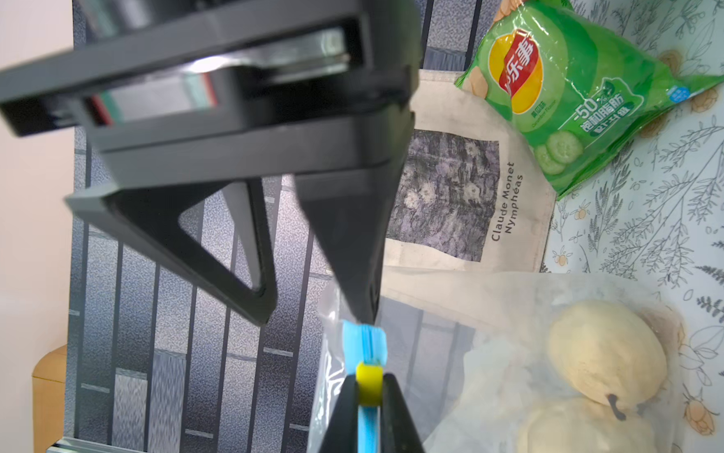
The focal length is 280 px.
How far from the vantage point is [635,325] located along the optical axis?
211 mm

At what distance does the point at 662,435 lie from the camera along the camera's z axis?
0.203m

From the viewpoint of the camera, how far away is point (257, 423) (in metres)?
0.666

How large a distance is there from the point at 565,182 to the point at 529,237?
0.088 meters

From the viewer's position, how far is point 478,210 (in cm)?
36.7

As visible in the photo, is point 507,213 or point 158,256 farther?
point 507,213

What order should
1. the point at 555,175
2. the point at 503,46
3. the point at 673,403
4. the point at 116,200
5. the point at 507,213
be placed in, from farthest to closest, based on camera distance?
1. the point at 507,213
2. the point at 555,175
3. the point at 503,46
4. the point at 673,403
5. the point at 116,200

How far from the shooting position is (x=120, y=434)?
684mm

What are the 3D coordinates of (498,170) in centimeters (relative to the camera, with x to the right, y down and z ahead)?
(18.6, -7.1, 37.4)

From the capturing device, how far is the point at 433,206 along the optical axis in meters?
0.360

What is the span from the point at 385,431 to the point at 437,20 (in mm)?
652

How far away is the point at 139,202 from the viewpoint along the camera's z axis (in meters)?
0.084

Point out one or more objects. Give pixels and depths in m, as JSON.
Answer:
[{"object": "yellow slider", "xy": [368, 378], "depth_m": 0.089}]

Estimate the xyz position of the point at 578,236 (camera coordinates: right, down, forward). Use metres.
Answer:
(0.255, 0.012, 0.323)

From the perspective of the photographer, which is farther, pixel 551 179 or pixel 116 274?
pixel 116 274

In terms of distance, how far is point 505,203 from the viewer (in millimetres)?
375

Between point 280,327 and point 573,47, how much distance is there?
658mm

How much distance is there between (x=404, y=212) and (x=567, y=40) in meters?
0.223
